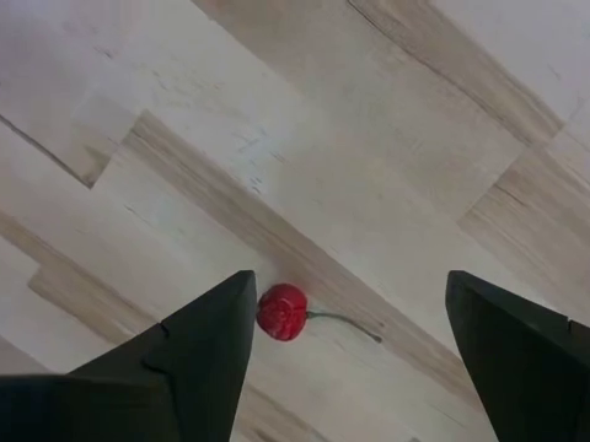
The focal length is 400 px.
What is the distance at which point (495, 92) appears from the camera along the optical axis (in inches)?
5.85

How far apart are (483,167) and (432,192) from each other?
0.074ft

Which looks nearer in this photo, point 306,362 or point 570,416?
point 570,416

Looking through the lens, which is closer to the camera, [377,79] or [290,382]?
[377,79]

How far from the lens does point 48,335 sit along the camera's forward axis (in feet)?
0.65

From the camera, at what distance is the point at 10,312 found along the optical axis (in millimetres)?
196

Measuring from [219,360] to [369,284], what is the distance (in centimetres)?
10.6

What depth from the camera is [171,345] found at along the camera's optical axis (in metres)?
0.07

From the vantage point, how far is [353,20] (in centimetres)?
15.0

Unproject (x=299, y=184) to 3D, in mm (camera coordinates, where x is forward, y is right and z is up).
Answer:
(166, 2, 15)

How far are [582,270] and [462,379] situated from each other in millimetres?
70

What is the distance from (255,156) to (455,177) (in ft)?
0.27

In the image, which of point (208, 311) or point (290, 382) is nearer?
point (208, 311)

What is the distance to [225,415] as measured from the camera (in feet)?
0.27

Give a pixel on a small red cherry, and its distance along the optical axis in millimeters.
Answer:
[283,312], 161 millimeters

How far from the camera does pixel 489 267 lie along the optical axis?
16.3 centimetres

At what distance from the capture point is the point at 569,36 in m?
0.14

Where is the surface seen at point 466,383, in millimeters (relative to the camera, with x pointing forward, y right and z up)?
(176, 78, -74)
